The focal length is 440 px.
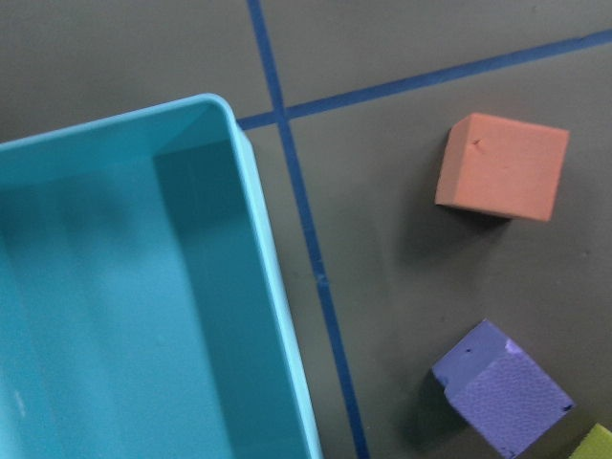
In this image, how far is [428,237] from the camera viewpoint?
0.358m

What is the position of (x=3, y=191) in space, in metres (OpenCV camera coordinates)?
(-0.257, -0.034, 0.375)

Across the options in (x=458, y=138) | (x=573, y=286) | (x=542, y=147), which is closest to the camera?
(x=542, y=147)

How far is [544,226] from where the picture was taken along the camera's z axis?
0.352 metres

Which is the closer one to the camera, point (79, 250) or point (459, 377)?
point (459, 377)

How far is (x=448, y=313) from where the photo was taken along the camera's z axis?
0.362 meters

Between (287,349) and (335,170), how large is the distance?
0.154 meters

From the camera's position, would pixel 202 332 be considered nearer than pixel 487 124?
No

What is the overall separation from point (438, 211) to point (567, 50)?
15.7 cm

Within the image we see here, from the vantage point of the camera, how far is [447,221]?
35.6 centimetres

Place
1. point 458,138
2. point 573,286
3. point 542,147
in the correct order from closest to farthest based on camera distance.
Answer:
point 542,147
point 458,138
point 573,286

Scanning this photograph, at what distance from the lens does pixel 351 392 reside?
0.372 m

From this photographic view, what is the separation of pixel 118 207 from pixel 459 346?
0.302m

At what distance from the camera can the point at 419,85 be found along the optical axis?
0.349 metres

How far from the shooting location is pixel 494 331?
33.3cm

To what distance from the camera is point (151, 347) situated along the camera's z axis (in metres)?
0.379

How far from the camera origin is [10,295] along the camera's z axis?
376mm

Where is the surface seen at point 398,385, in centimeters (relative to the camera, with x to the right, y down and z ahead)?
(7.6, 12.8, 36.9)

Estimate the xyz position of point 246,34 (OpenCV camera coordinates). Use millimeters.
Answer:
(-48, -157, 354)

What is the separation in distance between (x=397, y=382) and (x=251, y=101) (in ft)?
0.851

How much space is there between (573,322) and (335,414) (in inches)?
8.17

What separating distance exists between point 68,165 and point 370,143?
233mm

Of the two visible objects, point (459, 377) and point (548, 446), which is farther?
point (548, 446)
